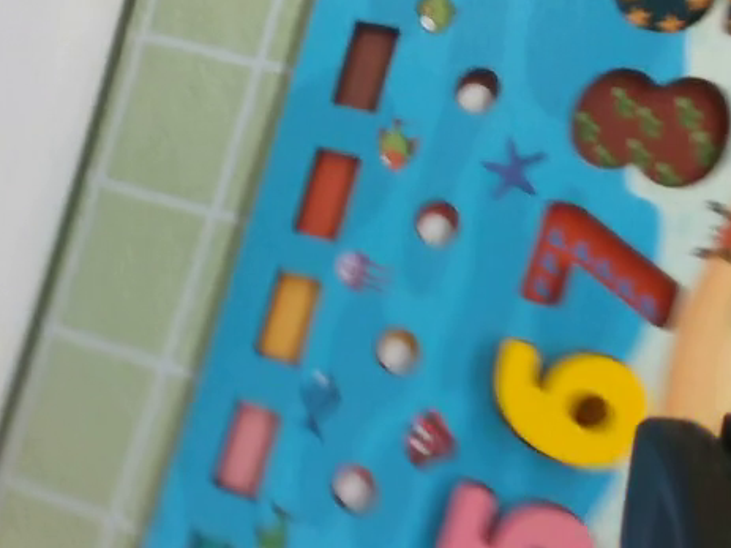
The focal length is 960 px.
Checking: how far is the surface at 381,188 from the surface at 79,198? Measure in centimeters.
9.5 cm

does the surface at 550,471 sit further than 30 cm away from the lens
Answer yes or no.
No

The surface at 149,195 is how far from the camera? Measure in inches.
11.1 in

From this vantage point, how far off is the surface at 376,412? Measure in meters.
0.254 m

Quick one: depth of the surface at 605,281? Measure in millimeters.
245 mm

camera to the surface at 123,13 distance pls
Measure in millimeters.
291 mm

